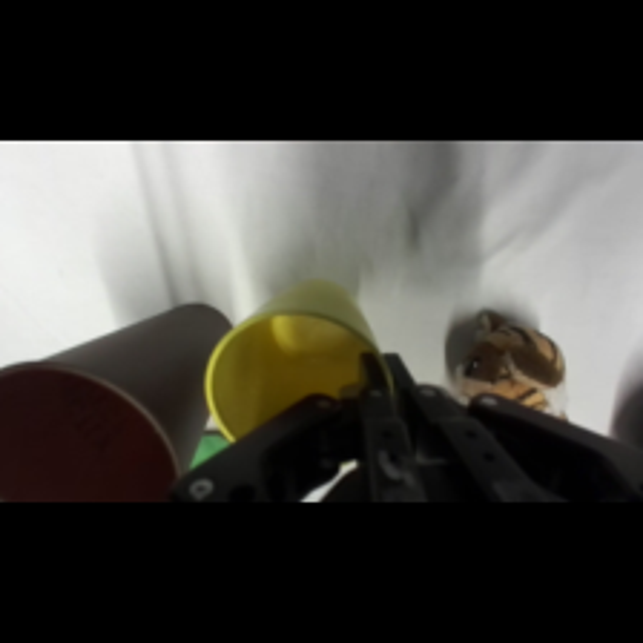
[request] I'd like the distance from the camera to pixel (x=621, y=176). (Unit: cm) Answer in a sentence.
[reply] I'd say 19.9cm.
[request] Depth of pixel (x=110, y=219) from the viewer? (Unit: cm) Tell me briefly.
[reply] Approximately 23.5cm.
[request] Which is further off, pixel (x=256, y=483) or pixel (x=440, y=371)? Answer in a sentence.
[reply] Pixel (x=440, y=371) sits farther back.
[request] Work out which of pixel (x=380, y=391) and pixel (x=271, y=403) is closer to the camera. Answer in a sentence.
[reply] Pixel (x=380, y=391) sits closer.
